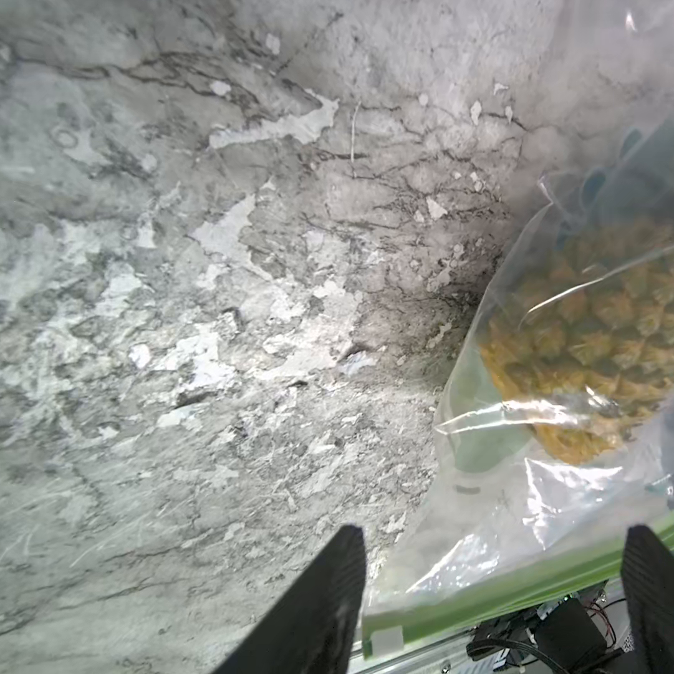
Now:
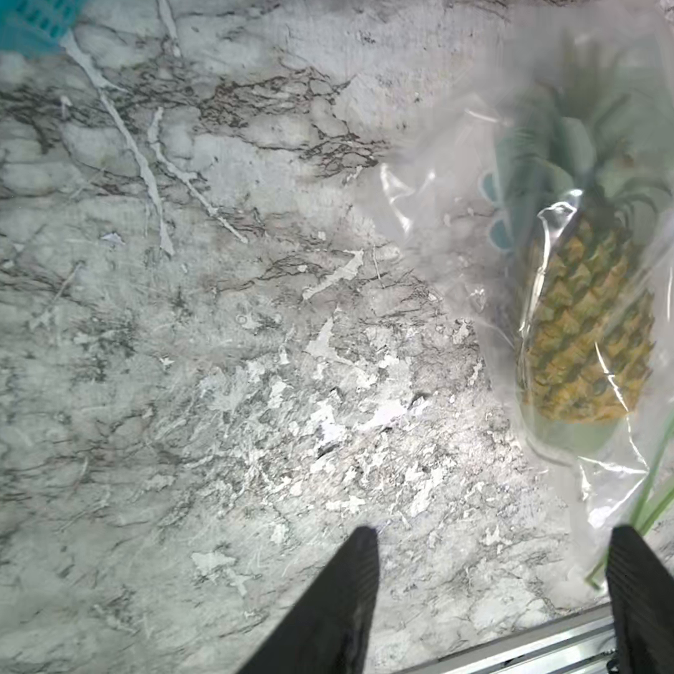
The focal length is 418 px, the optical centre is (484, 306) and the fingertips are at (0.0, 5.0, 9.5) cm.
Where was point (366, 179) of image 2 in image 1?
out of view
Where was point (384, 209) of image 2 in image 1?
[397, 48]
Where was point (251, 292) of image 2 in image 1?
[98, 92]
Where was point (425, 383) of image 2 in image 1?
[372, 332]
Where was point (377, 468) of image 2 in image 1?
[270, 433]
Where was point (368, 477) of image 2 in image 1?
[252, 443]
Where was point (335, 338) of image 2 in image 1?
[252, 232]
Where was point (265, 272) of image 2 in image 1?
[141, 65]
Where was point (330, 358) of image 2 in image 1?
[234, 260]
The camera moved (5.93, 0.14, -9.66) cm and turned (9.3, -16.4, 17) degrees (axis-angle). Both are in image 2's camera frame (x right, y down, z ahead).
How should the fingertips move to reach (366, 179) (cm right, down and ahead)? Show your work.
Same point in image 1: out of view, so can't triangulate
Estimated depth ≈ 27.7 cm
Right of the camera ≈ -7.8 cm
Down from the camera ≈ -7.9 cm
Offset = (right, down, depth) - fingertips = (-7.8, -7.9, 27.7) - (0.0, 5.0, 9.5) = (-7.8, -12.9, 18.2) cm
Would the fingertips close on that exact spot? no
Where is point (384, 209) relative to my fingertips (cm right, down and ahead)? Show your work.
Same point in image 1: (397, 48)
Lens distortion: small
Corrected for the turn = (397, 48) rotated by (-9.3, 16.4, -17) degrees = (464, 156)
Parallax in x = 464 - 384 = 80 px
Pixels from centre = 464 - 484 = -20 px
Depth = (focal length × move right - pixels from centre × move ahead) / parallax = (418 × 5.93 - (-20) × (-9.66)) / 80 = (2478.74 - 193.2) / 80 = 2285.54 / 80 = 28.6 cm
Right of the camera ≈ -6.8 cm
Down from the camera ≈ -6.3 cm
Offset = (right, down, depth) - fingertips = (-6.8, -6.3, 28.6) - (0.0, 5.0, 9.5) = (-6.8, -11.3, 19.1) cm
Would the fingertips close on that exact spot? no
